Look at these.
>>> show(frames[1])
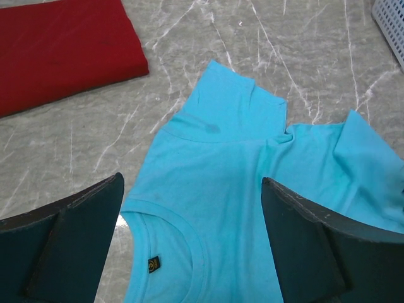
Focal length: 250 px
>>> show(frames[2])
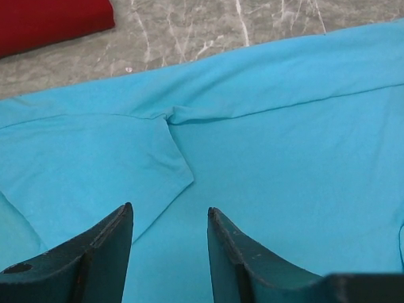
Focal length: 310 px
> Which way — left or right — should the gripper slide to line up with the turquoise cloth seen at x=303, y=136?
right
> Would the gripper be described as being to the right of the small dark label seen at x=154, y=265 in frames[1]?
yes
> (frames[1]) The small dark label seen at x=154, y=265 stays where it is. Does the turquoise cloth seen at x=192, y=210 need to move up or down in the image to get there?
down
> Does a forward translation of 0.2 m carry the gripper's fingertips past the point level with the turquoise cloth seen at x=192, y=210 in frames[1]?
yes
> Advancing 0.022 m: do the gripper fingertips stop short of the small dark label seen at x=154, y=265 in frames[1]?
no
